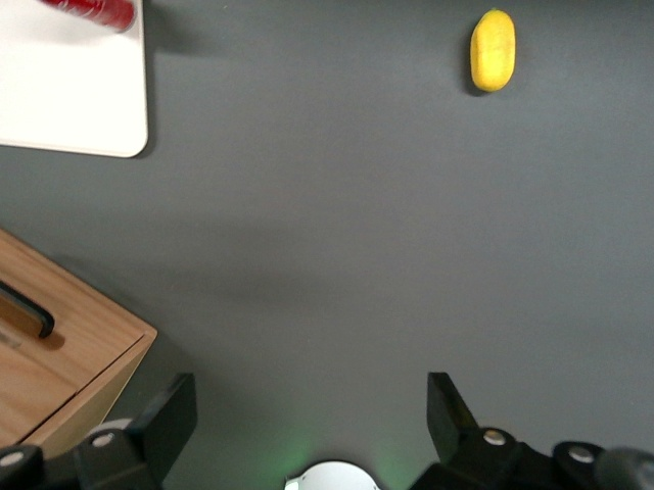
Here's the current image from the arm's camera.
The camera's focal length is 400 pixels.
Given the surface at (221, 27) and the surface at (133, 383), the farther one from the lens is the surface at (133, 383).
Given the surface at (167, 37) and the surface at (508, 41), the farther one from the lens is the surface at (167, 37).
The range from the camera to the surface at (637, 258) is 548 millimetres.
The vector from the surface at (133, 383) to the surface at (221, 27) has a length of 583 millimetres.
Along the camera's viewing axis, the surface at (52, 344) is 498 millimetres out.
